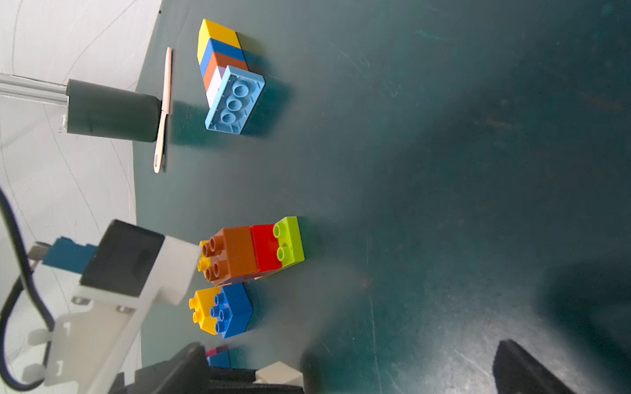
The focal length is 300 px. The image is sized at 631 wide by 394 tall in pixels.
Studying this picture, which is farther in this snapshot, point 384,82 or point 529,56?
point 384,82

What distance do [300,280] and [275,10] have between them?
206 mm

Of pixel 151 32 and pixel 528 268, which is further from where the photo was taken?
pixel 151 32

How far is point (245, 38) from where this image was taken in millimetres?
291

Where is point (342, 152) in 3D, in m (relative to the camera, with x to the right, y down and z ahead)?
(0.018, -0.026, 0.185)

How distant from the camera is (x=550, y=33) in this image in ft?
0.34

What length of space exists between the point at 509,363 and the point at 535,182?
61mm

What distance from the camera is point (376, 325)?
0.16 meters

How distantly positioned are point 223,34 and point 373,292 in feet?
0.89

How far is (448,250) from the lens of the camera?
13.0 cm

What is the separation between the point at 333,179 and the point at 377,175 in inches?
1.40

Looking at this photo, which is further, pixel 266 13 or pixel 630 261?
pixel 266 13

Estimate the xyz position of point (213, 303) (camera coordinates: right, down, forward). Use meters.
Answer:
(-0.096, 0.096, 0.298)

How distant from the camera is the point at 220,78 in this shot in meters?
0.26

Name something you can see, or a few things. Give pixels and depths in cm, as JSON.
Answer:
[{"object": "white brick", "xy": [279, 374], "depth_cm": 20.6}]

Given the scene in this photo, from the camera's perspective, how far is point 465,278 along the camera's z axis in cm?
12.4

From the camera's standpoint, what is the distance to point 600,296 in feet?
0.29

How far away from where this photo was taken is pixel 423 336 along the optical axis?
5.44 inches
